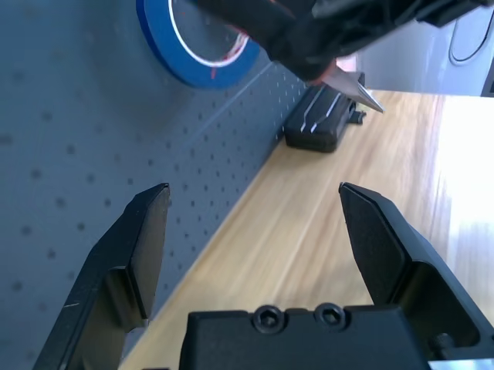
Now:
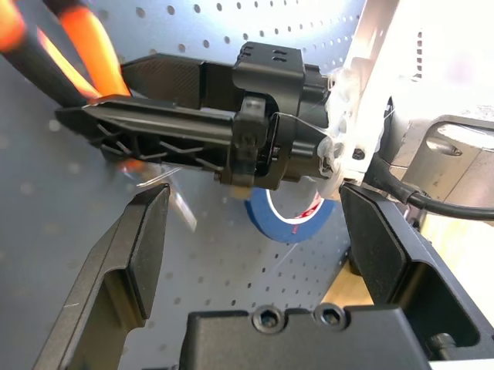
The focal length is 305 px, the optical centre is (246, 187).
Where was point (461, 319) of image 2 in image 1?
on the gripper
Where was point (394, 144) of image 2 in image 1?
out of view
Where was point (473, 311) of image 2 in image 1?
on the gripper
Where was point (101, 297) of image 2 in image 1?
on the gripper
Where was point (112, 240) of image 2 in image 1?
on the gripper
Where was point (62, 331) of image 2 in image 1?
on the gripper
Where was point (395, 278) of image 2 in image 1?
on the gripper
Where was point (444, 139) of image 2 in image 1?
out of view
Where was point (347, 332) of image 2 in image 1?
on the gripper
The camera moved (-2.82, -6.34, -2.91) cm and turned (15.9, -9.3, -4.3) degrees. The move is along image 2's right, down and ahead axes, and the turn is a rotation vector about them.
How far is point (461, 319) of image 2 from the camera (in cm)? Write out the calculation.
Match in image 1: it moves with the camera, so can't triangulate
Estimated depth ≈ 6.8 cm
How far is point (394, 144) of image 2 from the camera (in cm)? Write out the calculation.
Match in image 1: out of view, so can't triangulate
Estimated depth ≈ 13.3 cm
